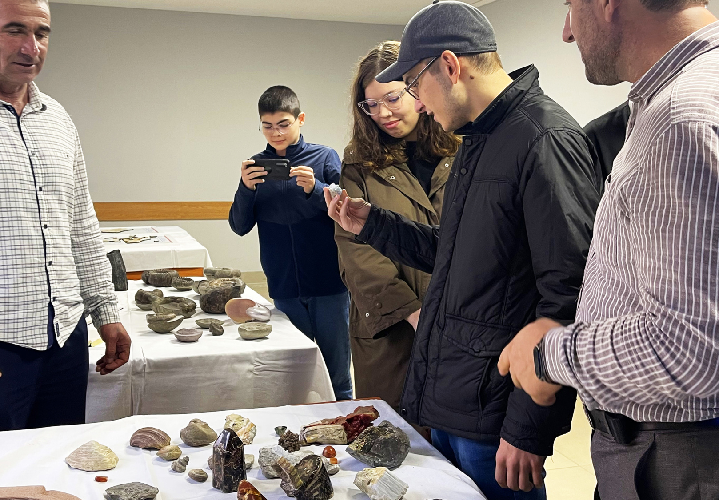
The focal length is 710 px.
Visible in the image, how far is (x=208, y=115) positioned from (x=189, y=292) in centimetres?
526

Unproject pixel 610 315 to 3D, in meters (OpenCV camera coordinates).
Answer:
(0.36, 0.09, 1.02)

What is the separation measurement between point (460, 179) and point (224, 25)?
7.21 meters

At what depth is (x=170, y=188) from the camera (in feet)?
26.6

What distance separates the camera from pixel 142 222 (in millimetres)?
7994

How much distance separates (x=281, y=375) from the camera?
7.82ft

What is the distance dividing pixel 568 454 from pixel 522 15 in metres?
4.73

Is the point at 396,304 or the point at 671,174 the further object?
the point at 396,304

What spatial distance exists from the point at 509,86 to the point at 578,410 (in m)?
3.55

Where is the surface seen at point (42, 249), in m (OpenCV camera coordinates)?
(-0.81, 0.00, 1.82)

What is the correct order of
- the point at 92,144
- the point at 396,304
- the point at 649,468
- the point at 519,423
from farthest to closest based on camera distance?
the point at 92,144 > the point at 396,304 > the point at 519,423 > the point at 649,468

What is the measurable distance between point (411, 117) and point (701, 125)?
56.7 inches

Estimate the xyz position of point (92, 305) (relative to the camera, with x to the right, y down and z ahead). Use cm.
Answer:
(-78, 16, 209)

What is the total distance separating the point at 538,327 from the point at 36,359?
4.22 feet

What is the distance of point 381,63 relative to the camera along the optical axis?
7.32ft

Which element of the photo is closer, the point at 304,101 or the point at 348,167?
the point at 348,167

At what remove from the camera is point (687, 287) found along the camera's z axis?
2.82ft

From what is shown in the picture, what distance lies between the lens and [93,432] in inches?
64.0

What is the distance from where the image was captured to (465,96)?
1.52 m

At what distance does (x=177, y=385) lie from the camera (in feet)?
7.52

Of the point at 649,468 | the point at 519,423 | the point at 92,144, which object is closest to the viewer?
the point at 649,468

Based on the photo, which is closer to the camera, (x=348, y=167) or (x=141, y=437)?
(x=141, y=437)

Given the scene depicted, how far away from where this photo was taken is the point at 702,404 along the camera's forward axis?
3.26 ft
